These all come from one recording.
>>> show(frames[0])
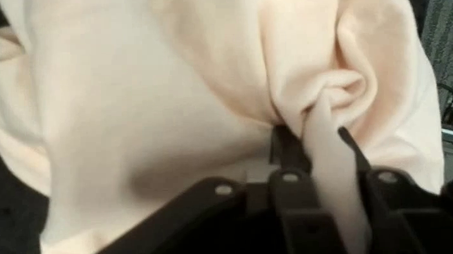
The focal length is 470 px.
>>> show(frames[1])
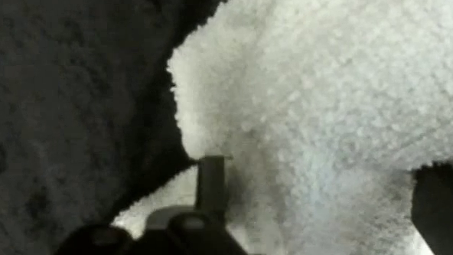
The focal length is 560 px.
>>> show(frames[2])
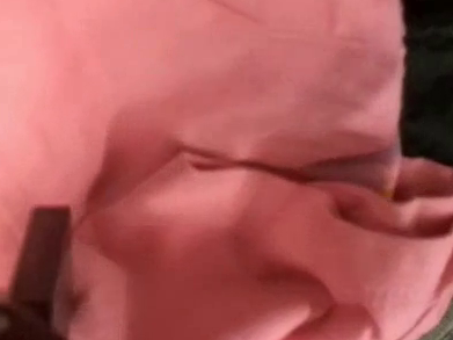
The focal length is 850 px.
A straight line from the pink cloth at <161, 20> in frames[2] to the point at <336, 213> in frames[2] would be 55 mm long.
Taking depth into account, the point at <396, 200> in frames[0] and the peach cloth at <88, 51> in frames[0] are 101 mm apart.
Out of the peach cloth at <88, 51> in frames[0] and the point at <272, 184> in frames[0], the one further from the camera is the peach cloth at <88, 51> in frames[0].
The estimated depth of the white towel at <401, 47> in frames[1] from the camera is 130 mm.
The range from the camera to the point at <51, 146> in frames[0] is 152 mm.
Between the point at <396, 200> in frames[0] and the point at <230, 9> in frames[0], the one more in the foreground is the point at <396, 200> in frames[0].
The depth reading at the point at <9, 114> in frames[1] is 193 mm.
